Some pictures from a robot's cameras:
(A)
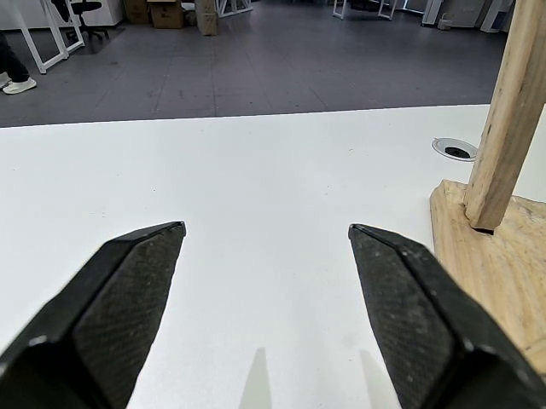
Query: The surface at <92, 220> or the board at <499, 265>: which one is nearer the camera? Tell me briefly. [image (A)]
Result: Pretty sure it's the board at <499, 265>.
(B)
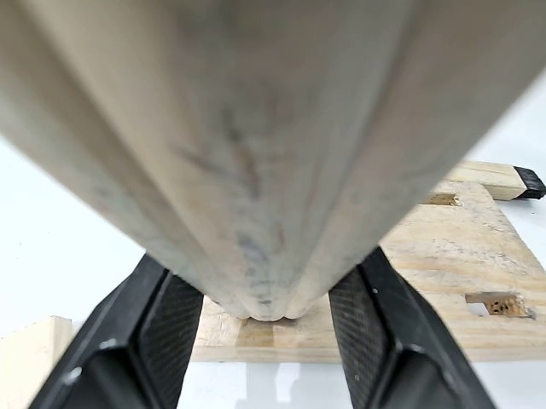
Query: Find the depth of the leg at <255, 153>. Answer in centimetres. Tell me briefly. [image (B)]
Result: It's about 3.8 cm away.
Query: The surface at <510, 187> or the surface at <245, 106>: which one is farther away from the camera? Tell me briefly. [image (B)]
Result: The more distant is the surface at <510, 187>.
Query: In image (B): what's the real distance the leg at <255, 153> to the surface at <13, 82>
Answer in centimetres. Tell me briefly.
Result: About 2.9 cm.
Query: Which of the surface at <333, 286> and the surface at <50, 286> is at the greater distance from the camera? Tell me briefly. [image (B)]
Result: The surface at <50, 286>, it's more distant.
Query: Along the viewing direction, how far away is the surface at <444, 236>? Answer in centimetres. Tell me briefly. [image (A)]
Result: 20.7 cm.
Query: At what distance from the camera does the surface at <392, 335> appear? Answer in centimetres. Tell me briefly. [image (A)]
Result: Looks like 6.9 cm.
